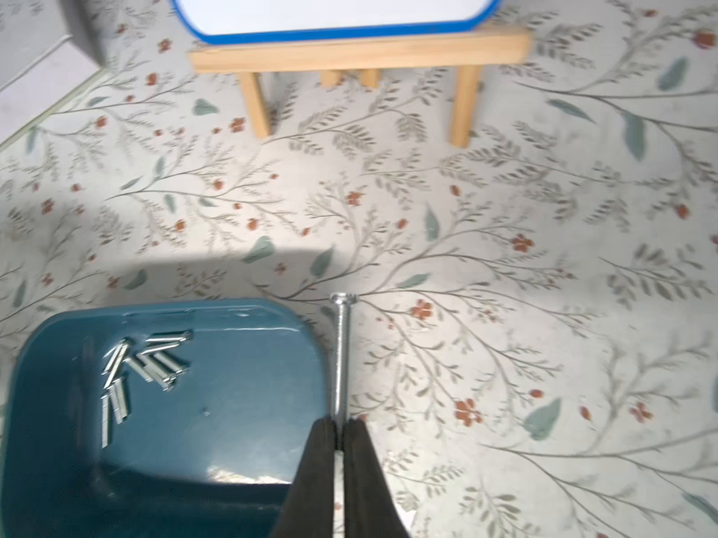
Q: Give the 3D distance separating the box located at (228,418) and the long screw located at (339,354). Report lengths in cm.
A: 21.4
Q: Give the 3D distance separating the point at (689,158) and the point at (398,354). Report lengths in cm.
A: 25.7
Q: Give the 3D distance separating the point at (68,414) and the point at (427,241). Report lengths in cm.
A: 34.0
Q: Give the 3D distance separating the point at (685,106) and the point at (71,97). Report lengths in cm.
A: 59.7
Q: Is the box located at (228,418) or the long screw located at (339,354) the nearer one?
A: long screw
Q: Compute the depth of the point at (398,354) in camera coordinates. Report lengths in cm.
A: 24.3
